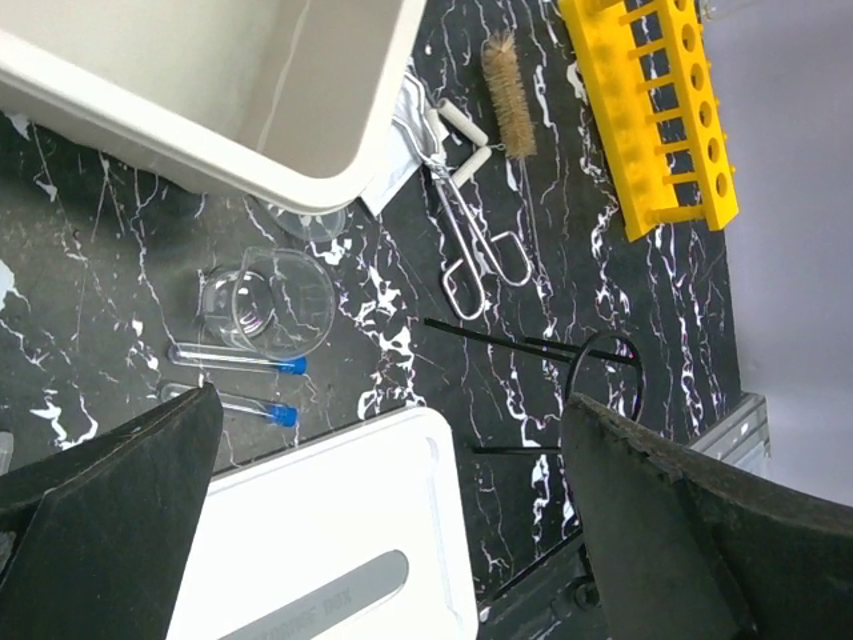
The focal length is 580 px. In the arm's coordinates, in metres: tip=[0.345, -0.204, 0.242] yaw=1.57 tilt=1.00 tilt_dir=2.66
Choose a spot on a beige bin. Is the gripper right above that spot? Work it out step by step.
Beige bin: pixel (233, 92)
Spot straight below the gripper: (163, 346)
Error right in the picture ~ 0.041 m
Error up in the picture ~ 0.151 m
Picture right, in the arm's axes = (cos(yaw), sin(yaw)) = (cos(1.57), sin(1.57)) = (0.001, 1.000)
Picture up, in the arm's axes = (-sin(yaw), cos(yaw)) = (-1.000, 0.001)
Move = error right * picture right + error up * picture up = 0.041 * (0.001, 1.000) + 0.151 * (-1.000, 0.001) = (-0.151, 0.041) m
New position = tip + move = (0.345, -0.204) + (-0.151, 0.041) = (0.194, -0.163) m
Length of the move = sqrt((-0.151)**2 + 0.041**2) = 0.156 m
Lined up (within 0.02 m)? 0.156 >= 0.02, so no
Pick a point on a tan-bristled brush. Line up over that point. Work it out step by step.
Tan-bristled brush: pixel (501, 60)
Spot straight below the gripper: (163, 346)
Error right in the picture ~ 0.244 m
Error up in the picture ~ 0.212 m
Picture right, in the arm's axes = (cos(yaw), sin(yaw)) = (cos(1.57), sin(1.57)) = (0.001, 1.000)
Picture up, in the arm's axes = (-sin(yaw), cos(yaw)) = (-1.000, 0.001)
Move = error right * picture right + error up * picture up = 0.244 * (0.001, 1.000) + 0.212 * (-1.000, 0.001) = (-0.212, 0.244) m
New position = tip + move = (0.345, -0.204) + (-0.212, 0.244) = (0.133, 0.040) m
Length of the move = sqrt((-0.212)**2 + 0.244**2) = 0.323 m
Lined up to begin with (within 0.02 m)? 0.323 >= 0.02, so no
